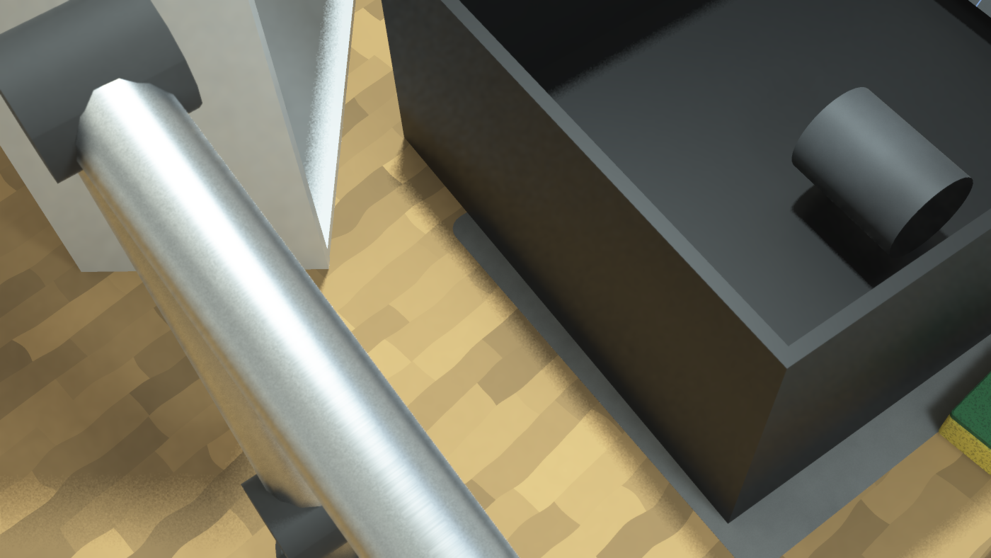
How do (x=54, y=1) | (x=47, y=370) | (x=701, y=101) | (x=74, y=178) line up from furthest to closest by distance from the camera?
(x=701, y=101), (x=47, y=370), (x=74, y=178), (x=54, y=1)

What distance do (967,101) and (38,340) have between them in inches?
29.35

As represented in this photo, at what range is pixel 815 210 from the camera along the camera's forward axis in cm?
88.2

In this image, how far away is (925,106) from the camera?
931 mm

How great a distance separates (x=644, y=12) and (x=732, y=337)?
470mm

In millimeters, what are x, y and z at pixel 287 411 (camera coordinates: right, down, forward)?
(-75, 48, 417)

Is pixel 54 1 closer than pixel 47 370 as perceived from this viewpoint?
Yes

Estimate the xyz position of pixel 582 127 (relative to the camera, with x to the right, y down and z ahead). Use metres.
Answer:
(0.071, -0.122, 0.933)

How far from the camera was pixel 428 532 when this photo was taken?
1.320ft

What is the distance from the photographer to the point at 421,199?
90.5 cm

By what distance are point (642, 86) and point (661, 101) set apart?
2.2 centimetres

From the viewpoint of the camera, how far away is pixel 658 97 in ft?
3.105

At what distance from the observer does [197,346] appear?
1.800 ft

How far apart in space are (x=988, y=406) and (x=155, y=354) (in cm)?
57.7

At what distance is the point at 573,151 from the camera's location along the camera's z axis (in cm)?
65.9

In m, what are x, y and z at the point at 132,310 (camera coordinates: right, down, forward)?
(-0.270, 0.023, 0.862)

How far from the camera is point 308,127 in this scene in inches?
36.83

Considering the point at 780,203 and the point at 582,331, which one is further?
the point at 780,203

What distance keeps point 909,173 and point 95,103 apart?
54.8 centimetres

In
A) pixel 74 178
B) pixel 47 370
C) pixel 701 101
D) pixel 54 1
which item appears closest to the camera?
pixel 54 1

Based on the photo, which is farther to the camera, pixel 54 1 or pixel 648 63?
pixel 648 63

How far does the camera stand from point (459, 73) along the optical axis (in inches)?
29.59

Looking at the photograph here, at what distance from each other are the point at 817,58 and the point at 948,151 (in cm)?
13.3
